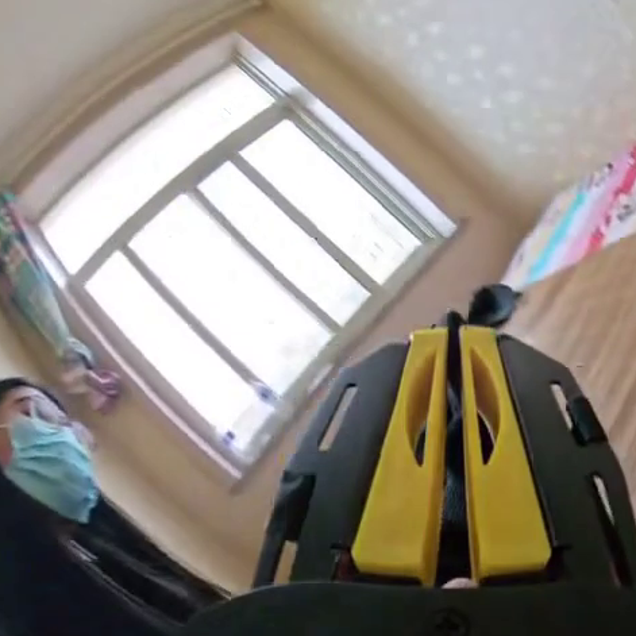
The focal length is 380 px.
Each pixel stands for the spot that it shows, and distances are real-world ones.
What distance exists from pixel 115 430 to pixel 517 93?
2406 millimetres

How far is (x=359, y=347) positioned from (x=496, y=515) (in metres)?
1.789

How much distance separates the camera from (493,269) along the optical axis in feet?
6.086

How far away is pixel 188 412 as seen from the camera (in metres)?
1.846

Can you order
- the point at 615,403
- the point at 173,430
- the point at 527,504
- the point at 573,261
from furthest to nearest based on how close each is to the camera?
the point at 173,430
the point at 573,261
the point at 615,403
the point at 527,504

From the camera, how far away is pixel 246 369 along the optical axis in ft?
6.359

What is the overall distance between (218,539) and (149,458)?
494 mm

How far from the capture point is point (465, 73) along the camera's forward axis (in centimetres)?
146.8

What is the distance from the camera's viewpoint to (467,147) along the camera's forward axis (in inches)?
70.61

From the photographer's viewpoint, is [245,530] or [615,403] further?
[245,530]

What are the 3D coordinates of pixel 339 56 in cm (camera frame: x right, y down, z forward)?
(2.4, -153.0, 196.8)

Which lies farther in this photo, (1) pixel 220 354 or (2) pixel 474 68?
(1) pixel 220 354

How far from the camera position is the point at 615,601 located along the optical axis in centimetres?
3.3

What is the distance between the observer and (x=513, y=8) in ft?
3.453

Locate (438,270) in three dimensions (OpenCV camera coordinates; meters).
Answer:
(0.604, -0.245, 1.864)

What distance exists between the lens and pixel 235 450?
1816 mm

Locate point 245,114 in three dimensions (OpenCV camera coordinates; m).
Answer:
(-0.521, -1.246, 2.233)

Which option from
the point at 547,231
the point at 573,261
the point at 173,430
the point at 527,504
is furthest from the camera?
the point at 173,430

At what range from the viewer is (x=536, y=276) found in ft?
3.618

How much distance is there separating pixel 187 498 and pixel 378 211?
5.896 feet

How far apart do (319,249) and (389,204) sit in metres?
0.477

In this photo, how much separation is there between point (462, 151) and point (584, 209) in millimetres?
920

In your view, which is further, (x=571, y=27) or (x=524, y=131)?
(x=524, y=131)
